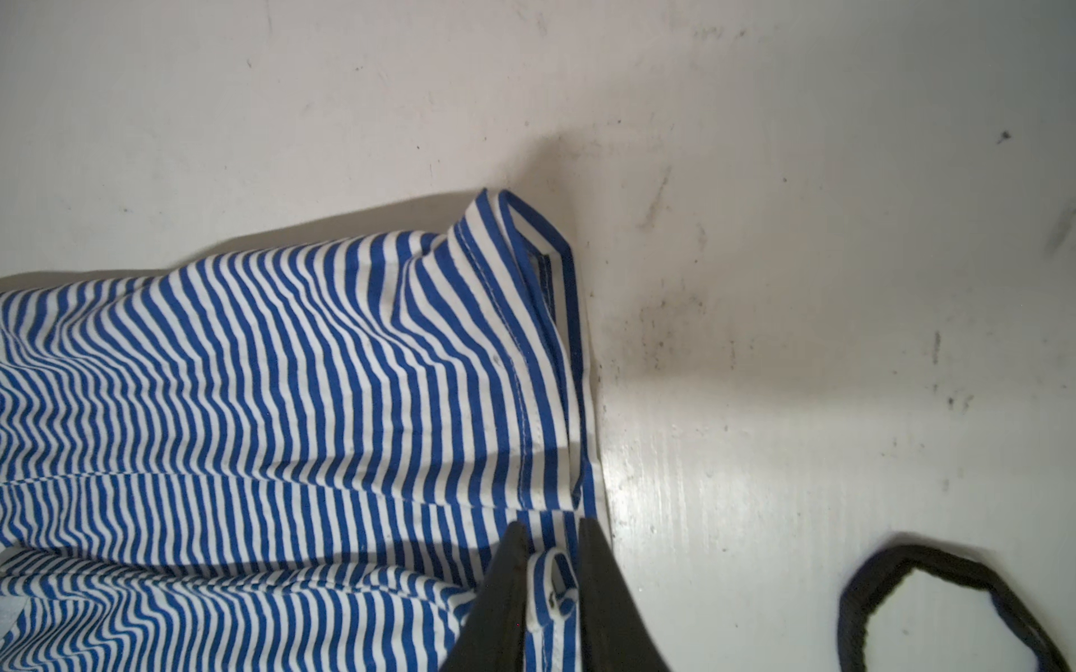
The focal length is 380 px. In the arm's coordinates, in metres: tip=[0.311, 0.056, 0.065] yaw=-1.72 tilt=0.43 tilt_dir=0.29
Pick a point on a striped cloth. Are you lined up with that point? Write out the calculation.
Striped cloth: pixel (286, 428)
Going straight down, the gripper lands at: (568, 456)
Error right in the picture ≈ -0.129 m
Error up in the picture ≈ 0.002 m
Picture right, in the arm's axes = (cos(yaw), sin(yaw)) = (cos(-1.72), sin(-1.72)) = (-0.149, -0.989)
Picture up, in the arm's axes = (-sin(yaw), cos(yaw)) = (0.989, -0.149)
Move = error right * picture right + error up * picture up = -0.129 * (-0.149, -0.989) + 0.002 * (0.989, -0.149) = (0.021, 0.127) m
New position = tip + move = (0.311, 0.056) + (0.021, 0.127) = (0.332, 0.183) m
Distance to move = sqrt(0.021^2 + 0.127^2) = 0.129 m
Lined up (within 0.02 m)? 0.129 >= 0.02, so no
